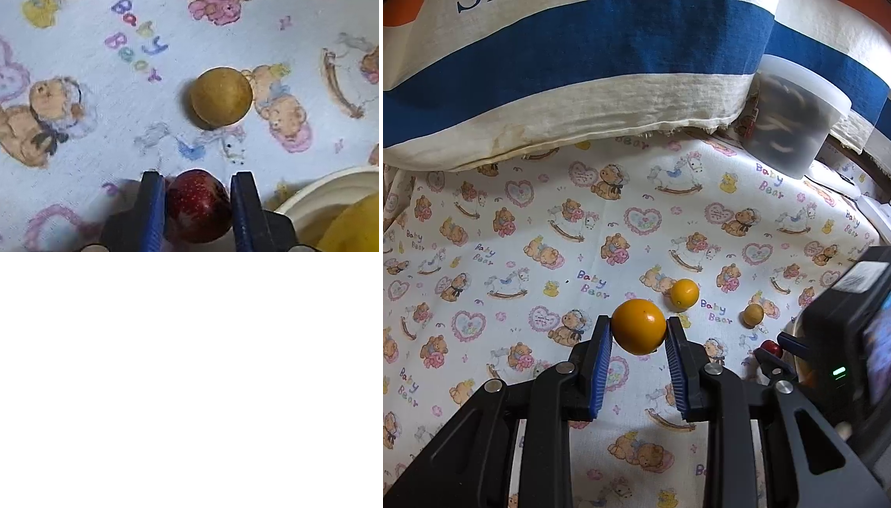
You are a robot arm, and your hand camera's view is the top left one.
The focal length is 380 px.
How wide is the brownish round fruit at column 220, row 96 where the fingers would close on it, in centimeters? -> ~2.4 centimeters
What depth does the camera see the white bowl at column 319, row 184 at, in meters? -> ~0.136 meters
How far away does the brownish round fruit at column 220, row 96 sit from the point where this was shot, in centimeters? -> ~14.3 centimeters
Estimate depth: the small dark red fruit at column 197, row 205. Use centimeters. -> ~11.5 centimeters
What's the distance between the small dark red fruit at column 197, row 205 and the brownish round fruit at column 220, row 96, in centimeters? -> ~4.5 centimeters
